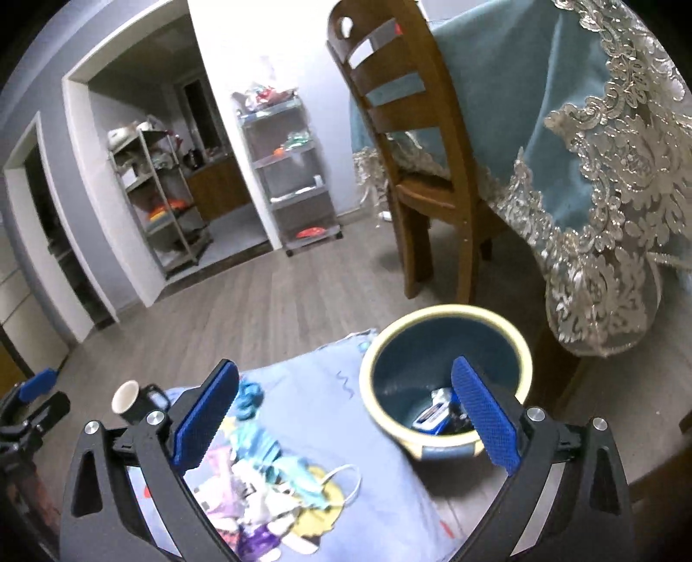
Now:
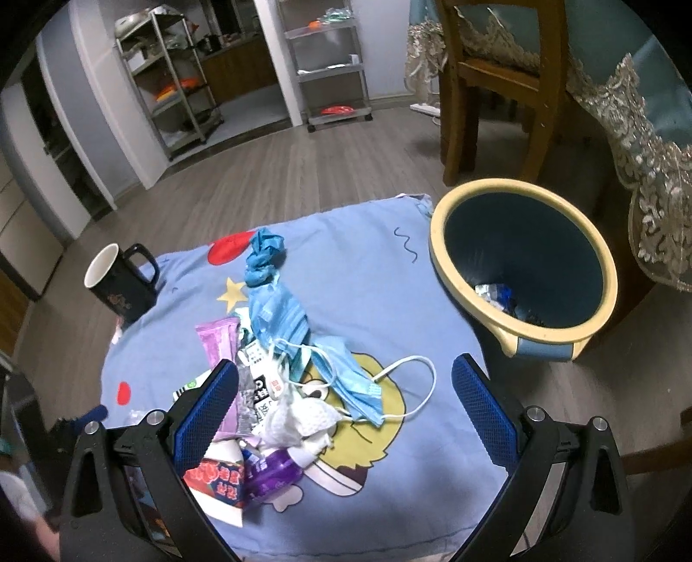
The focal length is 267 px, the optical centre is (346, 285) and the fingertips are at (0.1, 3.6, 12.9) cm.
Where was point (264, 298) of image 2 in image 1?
[245, 433]
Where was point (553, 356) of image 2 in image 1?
[458, 455]
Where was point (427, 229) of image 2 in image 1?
[359, 372]
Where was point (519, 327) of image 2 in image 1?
[421, 439]
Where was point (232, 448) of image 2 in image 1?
[230, 522]
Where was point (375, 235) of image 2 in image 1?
[323, 379]
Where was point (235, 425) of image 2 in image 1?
[232, 509]
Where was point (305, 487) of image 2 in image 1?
[282, 549]
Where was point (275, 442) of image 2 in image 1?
[259, 520]
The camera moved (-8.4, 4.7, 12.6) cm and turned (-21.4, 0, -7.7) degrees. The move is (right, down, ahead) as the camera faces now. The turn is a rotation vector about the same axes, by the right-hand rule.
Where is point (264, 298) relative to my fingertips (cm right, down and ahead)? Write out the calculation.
Same point in image 1: (245, 433)
Lens distortion: too large to triangulate
Depth ≈ 22.9 cm
Right of the camera ≈ -7.3 cm
Down from the camera ≈ 1.1 cm
From the fingertips = (right, down, depth) − fingertips = (-7.3, 1.1, 22.9) − (0.1, 3.6, 12.9) = (-7.4, -2.5, 10.0) cm
Is that point where the fingertips would close? no
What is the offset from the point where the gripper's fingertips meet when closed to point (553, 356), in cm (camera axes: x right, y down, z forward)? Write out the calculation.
Same point in image 1: (458, 455)
Lens distortion: too large to triangulate
Depth ≈ 18.6 cm
Right of the camera ≈ 19.1 cm
Down from the camera ≈ 6.5 cm
From the fingertips = (right, down, depth) − fingertips = (19.1, 6.5, 18.6) − (0.1, 3.6, 12.9) = (19.0, 2.9, 5.7) cm
Is that point where the fingertips would close? no
